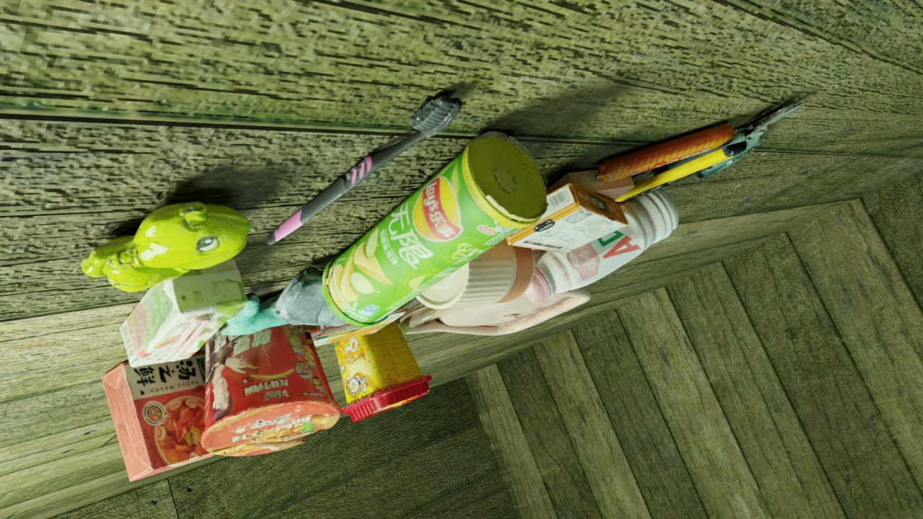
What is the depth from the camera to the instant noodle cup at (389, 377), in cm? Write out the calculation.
Edge pixels: (342, 409), (431, 378)
Real size across the view ≈ 14.0 cm
Apparent size = √((431 - 342)² + (409 - 378)²) = 94 px
Focal length ≈ 660 px
Depth = focal length · real size / apparent size = 660 · 14.0 / 94 = 98.3 cm
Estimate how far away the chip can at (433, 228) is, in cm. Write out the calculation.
Edge pixels: (324, 296), (534, 161)
Real size across the view ≈ 19.7 cm
Apparent size = √((534 - 324)² + (296 - 161)²) = 250 px
Depth = focal length · real size / apparent size = 660 · 19.7 / 250 = 52.0 cm
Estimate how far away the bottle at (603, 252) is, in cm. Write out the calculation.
Edge pixels: (524, 295), (673, 202)
Real size across the view ≈ 20.2 cm
Apparent size = √((673 - 524)² + (295 - 202)²) = 176 px
Depth = focal length · real size / apparent size = 660 · 20.2 / 176 = 75.8 cm
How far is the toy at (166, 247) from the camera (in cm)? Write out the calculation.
Edge pixels: (83, 273), (244, 216)
Real size across the view ≈ 10.3 cm
Apparent size = √((244 - 83)² + (273 - 216)²) = 171 px
Depth = focal length · real size / apparent size = 660 · 10.3 / 171 = 39.8 cm
